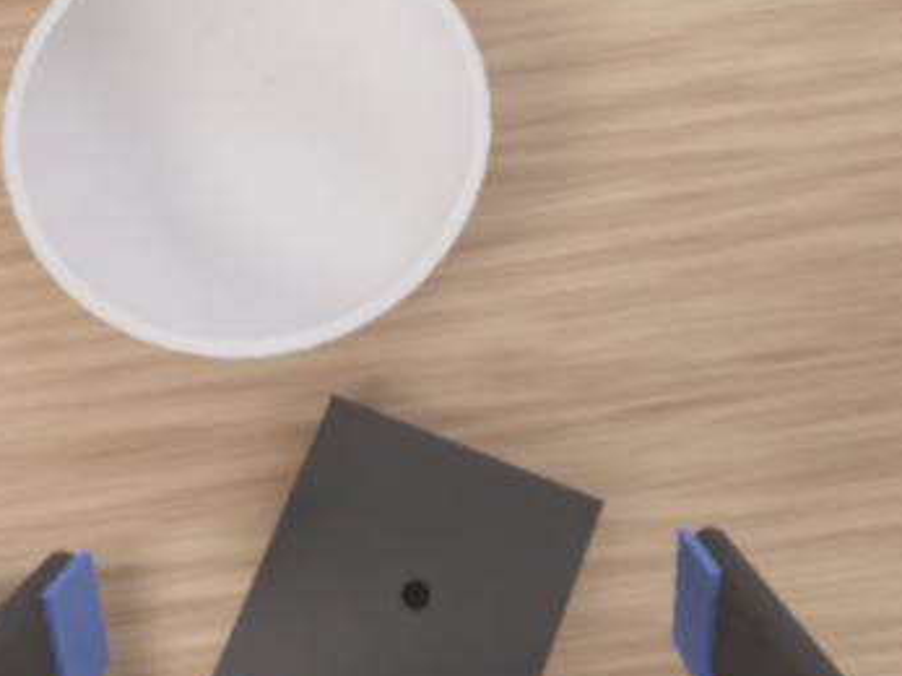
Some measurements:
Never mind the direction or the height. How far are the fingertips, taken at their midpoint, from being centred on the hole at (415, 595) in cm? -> 0.5
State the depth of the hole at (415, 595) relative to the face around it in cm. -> 0.5
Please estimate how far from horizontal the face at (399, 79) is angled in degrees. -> 42
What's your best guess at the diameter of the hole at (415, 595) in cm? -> 0.6
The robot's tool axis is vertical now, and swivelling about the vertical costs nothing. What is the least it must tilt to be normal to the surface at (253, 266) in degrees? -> 0
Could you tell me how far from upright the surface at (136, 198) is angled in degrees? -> 64
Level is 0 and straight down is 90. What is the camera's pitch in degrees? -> 75
